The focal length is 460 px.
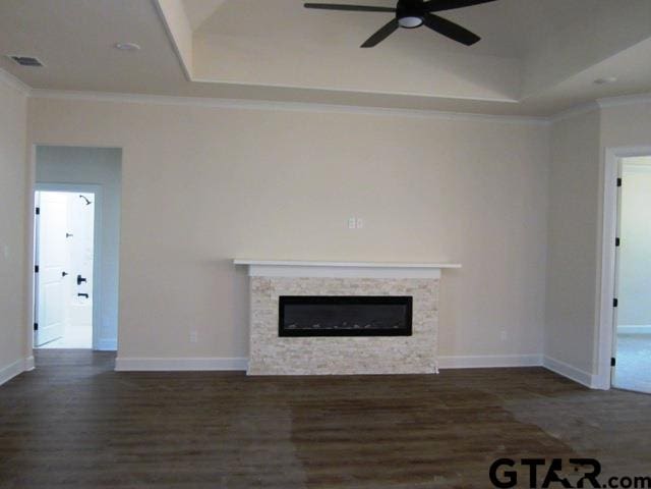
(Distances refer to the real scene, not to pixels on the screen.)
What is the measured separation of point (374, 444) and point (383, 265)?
200 centimetres

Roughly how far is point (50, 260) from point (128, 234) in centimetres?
218

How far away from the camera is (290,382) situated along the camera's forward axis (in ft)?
14.9

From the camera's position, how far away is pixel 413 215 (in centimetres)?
512

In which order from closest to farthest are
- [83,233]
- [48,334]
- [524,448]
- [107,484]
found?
[107,484] → [524,448] → [48,334] → [83,233]

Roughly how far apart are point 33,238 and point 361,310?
349cm

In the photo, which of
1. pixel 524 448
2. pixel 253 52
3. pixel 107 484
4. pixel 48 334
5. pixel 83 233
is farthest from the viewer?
pixel 83 233

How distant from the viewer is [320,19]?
408 centimetres

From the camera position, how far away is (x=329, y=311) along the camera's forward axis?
486cm

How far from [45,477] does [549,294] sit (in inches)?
195

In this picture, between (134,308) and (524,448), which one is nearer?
(524,448)

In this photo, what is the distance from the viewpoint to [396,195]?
16.7 feet

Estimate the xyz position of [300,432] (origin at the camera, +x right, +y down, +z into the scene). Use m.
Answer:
(-0.18, 1.38, 3.40)

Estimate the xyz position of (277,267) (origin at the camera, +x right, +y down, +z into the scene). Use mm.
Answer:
(-494, 234, 4734)

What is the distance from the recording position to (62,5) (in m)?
2.91

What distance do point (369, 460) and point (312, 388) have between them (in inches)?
56.4

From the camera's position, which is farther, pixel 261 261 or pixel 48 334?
pixel 48 334

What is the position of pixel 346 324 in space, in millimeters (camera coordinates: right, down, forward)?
(220, 843, 4887)

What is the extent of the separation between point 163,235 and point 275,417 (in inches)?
89.1

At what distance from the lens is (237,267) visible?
489 cm

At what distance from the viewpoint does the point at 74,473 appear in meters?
2.78

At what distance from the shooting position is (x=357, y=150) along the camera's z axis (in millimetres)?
5016

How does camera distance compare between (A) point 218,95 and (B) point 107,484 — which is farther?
(A) point 218,95
